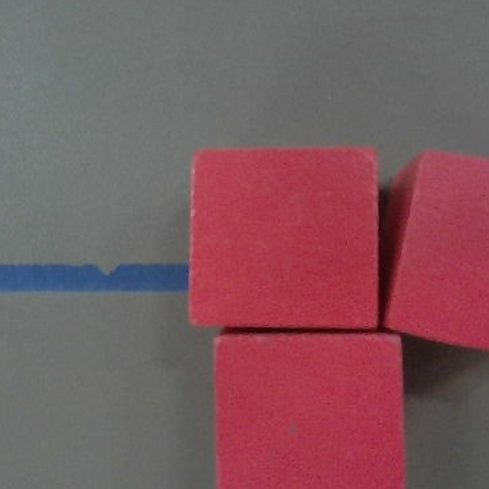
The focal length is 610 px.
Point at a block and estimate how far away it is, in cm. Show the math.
Position in the image: (309, 402)
Edge pixels: (216, 428), (402, 428)
Span in pixels = 402 - 216 = 186 px
Real span ~ 5.3 cm
Depth = focal length * real span / span in pixels = 610 * 5.3 / 186 = 17.4 cm
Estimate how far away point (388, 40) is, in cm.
23.2
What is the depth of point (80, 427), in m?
0.228
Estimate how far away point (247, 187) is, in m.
0.184
